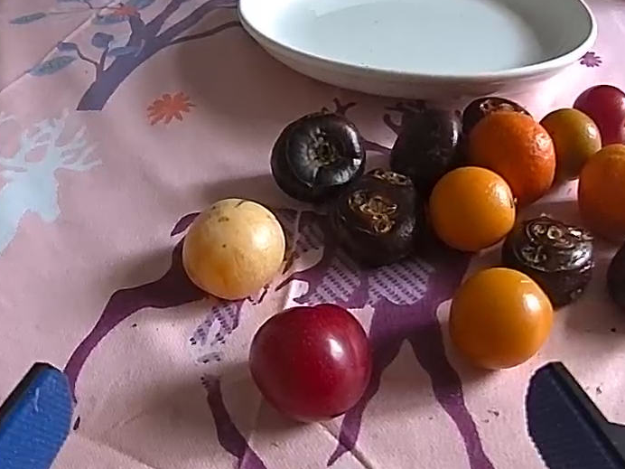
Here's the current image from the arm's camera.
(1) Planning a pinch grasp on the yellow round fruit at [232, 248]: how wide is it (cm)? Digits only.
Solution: 4.3
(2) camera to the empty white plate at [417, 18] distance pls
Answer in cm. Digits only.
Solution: 40.5
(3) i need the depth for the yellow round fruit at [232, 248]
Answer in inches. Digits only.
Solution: 8.5
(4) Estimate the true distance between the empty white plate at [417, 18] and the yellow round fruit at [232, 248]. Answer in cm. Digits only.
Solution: 27.7
